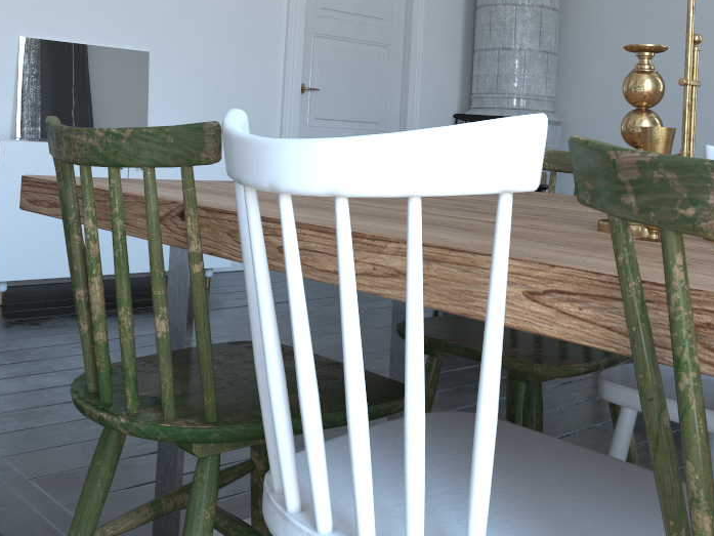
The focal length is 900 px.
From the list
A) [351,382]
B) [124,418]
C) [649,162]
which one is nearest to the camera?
[649,162]

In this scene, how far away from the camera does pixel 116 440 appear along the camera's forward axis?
1433 millimetres

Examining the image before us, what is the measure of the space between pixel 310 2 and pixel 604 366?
175 inches

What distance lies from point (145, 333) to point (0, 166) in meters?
1.02

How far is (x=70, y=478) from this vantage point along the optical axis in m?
2.24

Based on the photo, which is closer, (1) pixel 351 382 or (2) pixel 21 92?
(1) pixel 351 382

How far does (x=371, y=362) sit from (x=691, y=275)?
2.72 meters

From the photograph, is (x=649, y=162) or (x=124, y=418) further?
(x=124, y=418)

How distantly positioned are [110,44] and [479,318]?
4.38 meters

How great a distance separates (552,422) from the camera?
2793mm

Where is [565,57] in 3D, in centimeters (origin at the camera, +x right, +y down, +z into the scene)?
(153, -153, 641)

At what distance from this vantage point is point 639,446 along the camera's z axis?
2.61 meters

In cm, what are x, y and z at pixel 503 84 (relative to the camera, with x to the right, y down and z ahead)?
(102, -126, 612)

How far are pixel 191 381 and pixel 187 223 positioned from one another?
1.18 feet

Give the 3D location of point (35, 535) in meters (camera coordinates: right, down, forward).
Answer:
(-0.63, 0.51, 1.93)

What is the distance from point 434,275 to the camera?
2.87 ft

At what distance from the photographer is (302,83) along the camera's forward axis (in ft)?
18.6

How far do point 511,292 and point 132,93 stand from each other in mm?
4402

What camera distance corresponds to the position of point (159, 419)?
1224 millimetres

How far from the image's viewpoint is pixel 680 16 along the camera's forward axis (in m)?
5.67

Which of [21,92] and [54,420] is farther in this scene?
[21,92]

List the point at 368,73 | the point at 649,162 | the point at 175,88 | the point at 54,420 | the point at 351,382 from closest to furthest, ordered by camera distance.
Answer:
the point at 649,162 → the point at 351,382 → the point at 54,420 → the point at 175,88 → the point at 368,73

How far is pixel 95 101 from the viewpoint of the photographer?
475 centimetres
